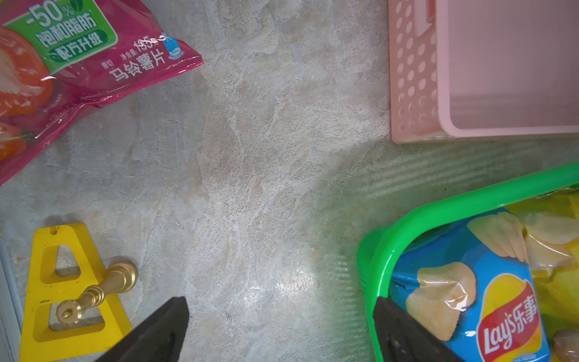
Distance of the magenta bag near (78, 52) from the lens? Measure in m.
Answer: About 0.152 m.
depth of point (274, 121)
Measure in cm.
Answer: About 22.9 cm.
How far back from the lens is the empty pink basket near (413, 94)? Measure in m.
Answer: About 0.196 m.
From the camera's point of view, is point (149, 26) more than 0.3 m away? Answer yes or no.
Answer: No.
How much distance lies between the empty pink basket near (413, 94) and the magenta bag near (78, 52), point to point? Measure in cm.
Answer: About 28.5 cm.
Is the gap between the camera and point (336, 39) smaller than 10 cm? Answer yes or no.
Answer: No.
